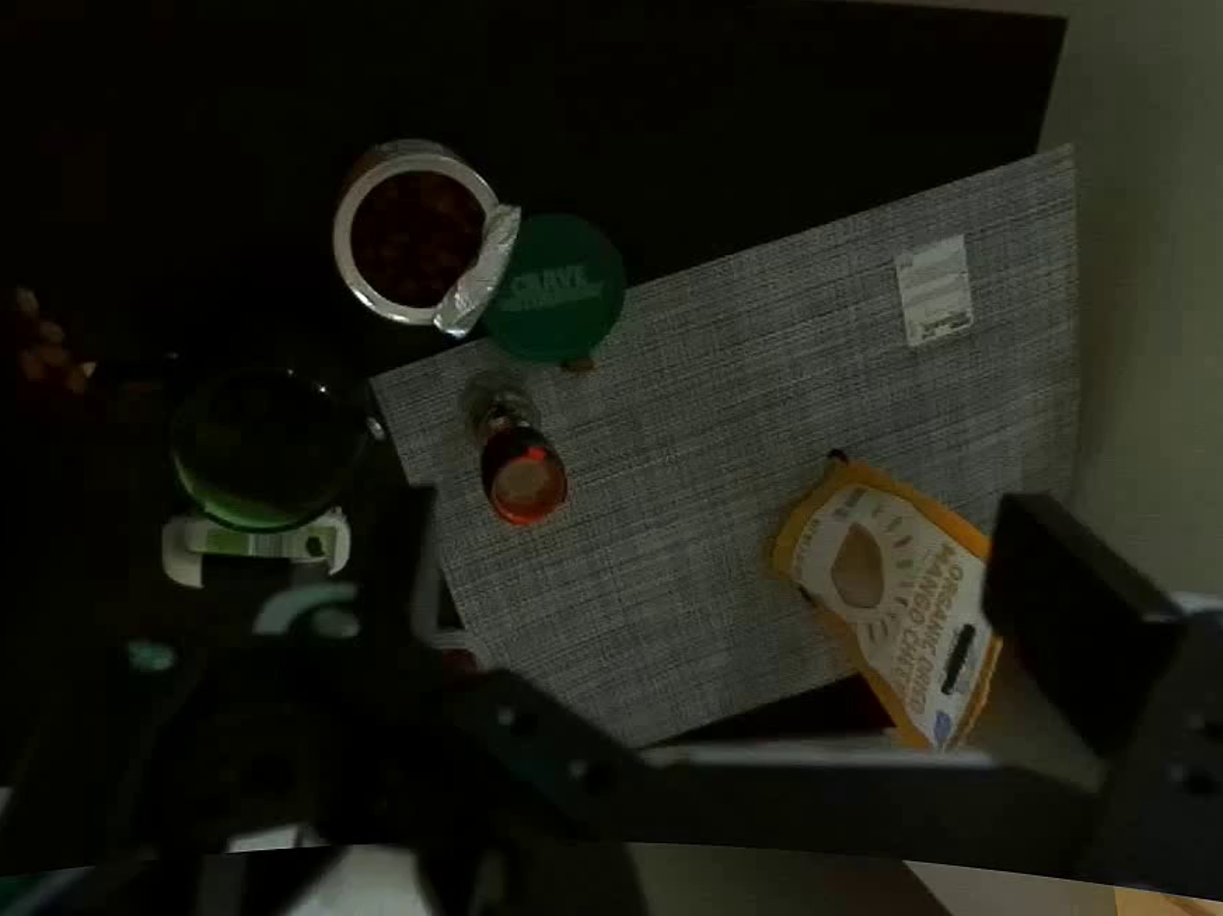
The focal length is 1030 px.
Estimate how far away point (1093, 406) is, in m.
0.683
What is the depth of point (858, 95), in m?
0.577
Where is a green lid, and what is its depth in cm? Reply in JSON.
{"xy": [556, 304], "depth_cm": 59.1}
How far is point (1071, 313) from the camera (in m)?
0.655
